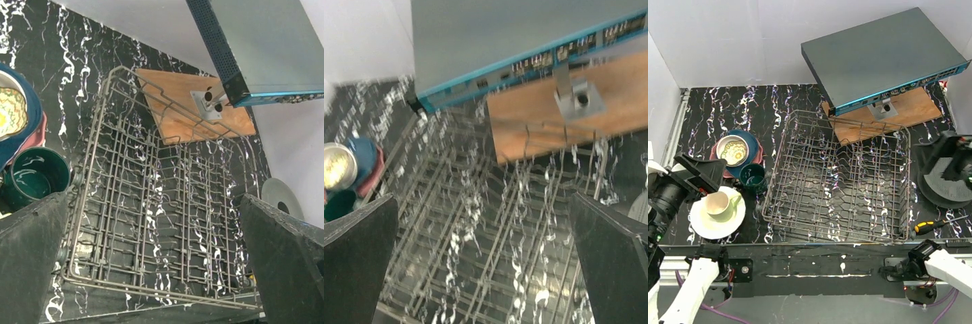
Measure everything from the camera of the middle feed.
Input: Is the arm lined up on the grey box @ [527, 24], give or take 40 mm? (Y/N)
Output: N
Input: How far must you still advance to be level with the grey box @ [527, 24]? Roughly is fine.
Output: The forward distance from the fingertips along the approach axis to the grey box @ [527, 24] is 0.36 m.
